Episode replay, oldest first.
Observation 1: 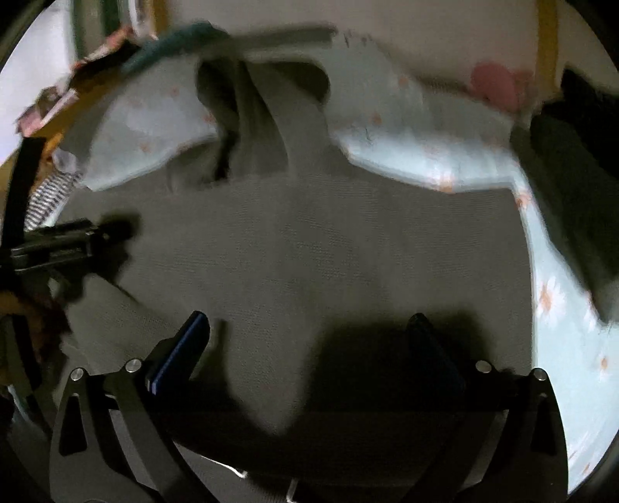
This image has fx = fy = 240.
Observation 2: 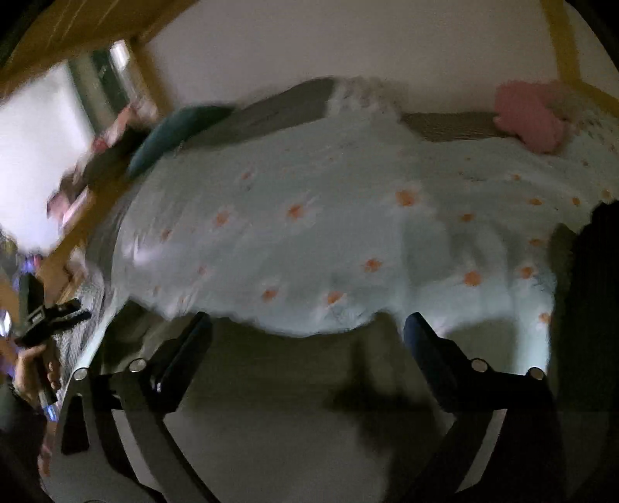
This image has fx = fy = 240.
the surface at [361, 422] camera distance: 0.173 meters
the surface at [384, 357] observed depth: 0.221 meters
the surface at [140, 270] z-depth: 0.452 meters
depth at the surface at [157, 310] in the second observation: 0.387 meters
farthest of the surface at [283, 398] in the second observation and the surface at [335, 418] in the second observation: The surface at [283, 398] in the second observation
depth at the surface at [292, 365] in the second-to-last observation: 0.136 meters
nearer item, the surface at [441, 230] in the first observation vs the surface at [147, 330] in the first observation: The surface at [147, 330] in the first observation
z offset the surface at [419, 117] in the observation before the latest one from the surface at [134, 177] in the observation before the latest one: 0.084 meters
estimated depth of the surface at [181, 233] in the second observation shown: 0.448 meters
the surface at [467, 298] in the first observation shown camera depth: 0.141 meters
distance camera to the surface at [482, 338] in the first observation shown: 0.124 meters
